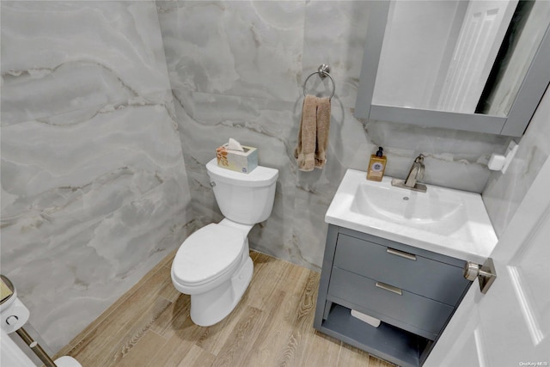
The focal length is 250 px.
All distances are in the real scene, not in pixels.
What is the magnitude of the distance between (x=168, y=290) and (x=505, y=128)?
6.31 feet

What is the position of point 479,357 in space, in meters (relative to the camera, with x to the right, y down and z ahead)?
(0.46, 0.39, 0.58)

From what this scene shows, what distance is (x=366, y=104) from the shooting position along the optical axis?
1092mm

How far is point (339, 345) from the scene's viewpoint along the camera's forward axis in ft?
4.52

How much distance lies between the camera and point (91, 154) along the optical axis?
1.24m

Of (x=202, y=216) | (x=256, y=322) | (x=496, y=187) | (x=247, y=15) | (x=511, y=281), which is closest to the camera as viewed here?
(x=511, y=281)

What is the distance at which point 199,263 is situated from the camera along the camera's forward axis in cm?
129

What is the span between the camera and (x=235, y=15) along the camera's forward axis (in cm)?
124

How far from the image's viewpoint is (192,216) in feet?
6.75

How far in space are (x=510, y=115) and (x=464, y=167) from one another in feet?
0.91

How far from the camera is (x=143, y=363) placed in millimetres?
1279

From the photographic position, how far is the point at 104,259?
56.2 inches

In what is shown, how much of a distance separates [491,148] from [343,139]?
0.61 meters

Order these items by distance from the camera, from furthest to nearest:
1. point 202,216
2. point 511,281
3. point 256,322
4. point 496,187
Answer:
point 202,216
point 256,322
point 496,187
point 511,281

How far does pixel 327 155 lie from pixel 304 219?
1.53ft

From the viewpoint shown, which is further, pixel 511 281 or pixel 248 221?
pixel 248 221

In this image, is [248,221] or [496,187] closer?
[496,187]

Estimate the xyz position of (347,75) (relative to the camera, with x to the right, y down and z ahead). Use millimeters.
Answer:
(330, -493, 1159)

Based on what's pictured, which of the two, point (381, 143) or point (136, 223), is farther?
point (136, 223)

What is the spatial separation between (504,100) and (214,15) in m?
1.31

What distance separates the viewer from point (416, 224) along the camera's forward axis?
1.17m

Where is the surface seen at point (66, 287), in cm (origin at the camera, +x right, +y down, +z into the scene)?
(-104, 52, 127)

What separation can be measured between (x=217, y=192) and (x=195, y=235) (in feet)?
0.92
